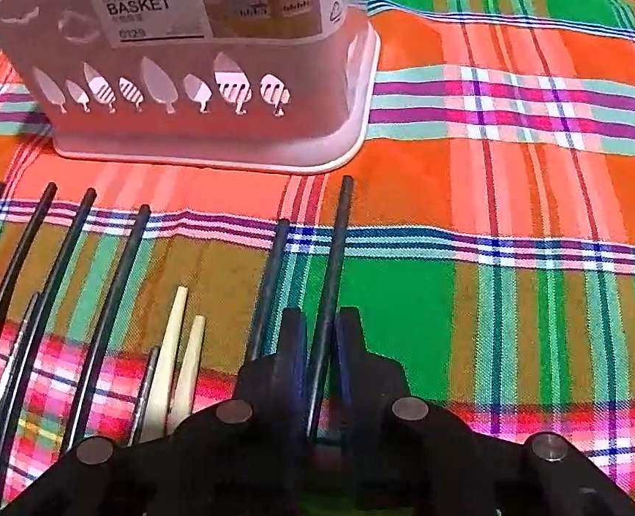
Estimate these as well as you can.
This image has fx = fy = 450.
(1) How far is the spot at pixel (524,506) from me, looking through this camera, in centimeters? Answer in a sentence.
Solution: The spot at pixel (524,506) is at a depth of 6.4 centimeters.
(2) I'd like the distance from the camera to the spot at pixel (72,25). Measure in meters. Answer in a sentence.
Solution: Measured from the camera, the spot at pixel (72,25) is 0.118 meters away.
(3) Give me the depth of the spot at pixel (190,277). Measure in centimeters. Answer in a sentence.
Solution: The range from the camera to the spot at pixel (190,277) is 14.2 centimeters.
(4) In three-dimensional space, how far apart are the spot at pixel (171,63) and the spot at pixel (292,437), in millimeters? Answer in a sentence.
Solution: The estimated distance from the spot at pixel (292,437) to the spot at pixel (171,63) is 115 millimeters.
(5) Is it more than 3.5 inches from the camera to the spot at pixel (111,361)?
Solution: Yep.
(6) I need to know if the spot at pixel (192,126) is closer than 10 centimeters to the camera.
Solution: Nope.
